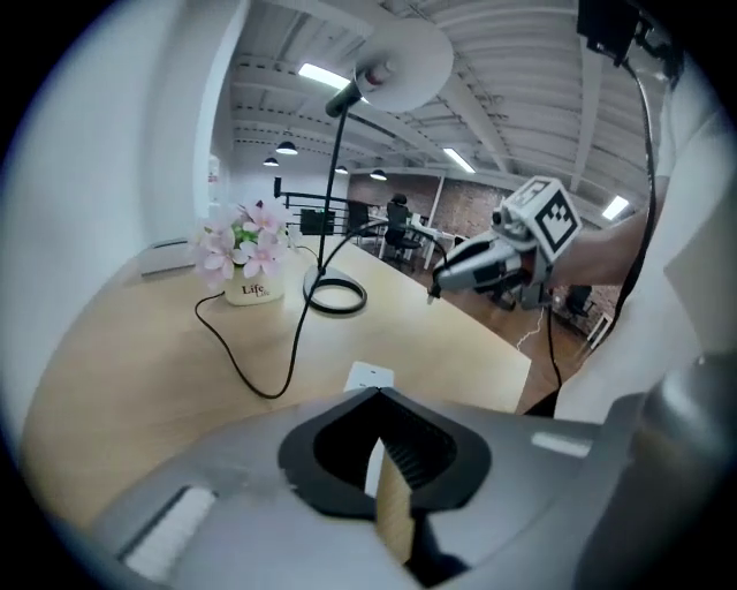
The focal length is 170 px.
farther from camera (the spot at pixel 441,191 vs the strip @ 372,377): spot at pixel 441,191
camera proximity the spot at pixel 369,180 vs the spot at pixel 259,224: spot at pixel 259,224
